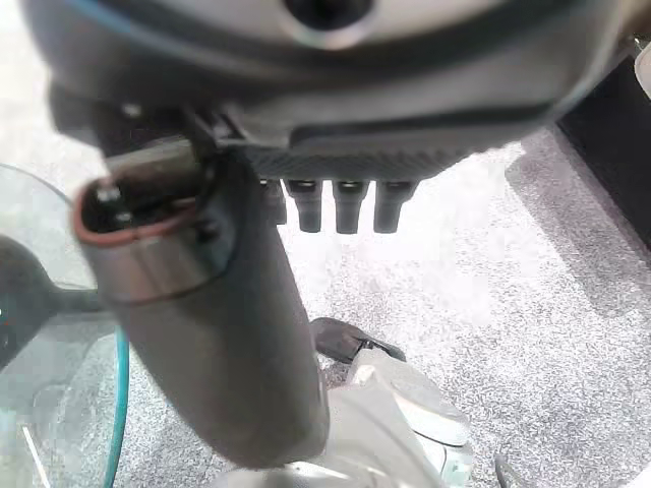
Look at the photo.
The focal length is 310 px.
Q1. ok so the point at <500, 453> and the point at <243, 410>, which one is further away from the camera in this shot
[A] the point at <500, 453>
[B] the point at <243, 410>
A1. [A] the point at <500, 453>

Q2. How far would I have to move to get from the point at <496, 394> to the point at <528, 341> in a straight line?
[A] 4.6 in
[B] 11.7 in
[C] 2.9 in
[D] 7.4 in
A2. [A] 4.6 in

Q3. Please determine how far apart the point at <243, 410> and the point at <533, 157> are.
[A] 28.9 in
[B] 15.5 in
[C] 8.3 in
A3. [A] 28.9 in

Q4. Report the depth value at the point at <528, 341>.
[A] 8.0 in
[B] 13.6 in
[C] 39.3 in
[D] 23.1 in
A4. [D] 23.1 in

Q5. How far is the point at <517, 367> located from the point at <500, 453>?
[A] 6.3 in
[B] 18.9 in
[C] 3.6 in
[D] 10.9 in
A5. [A] 6.3 in

Q6. Give me the depth of the point at <496, 394>.
[A] 43.7 in
[B] 22.7 in
[C] 11.8 in
A6. [B] 22.7 in

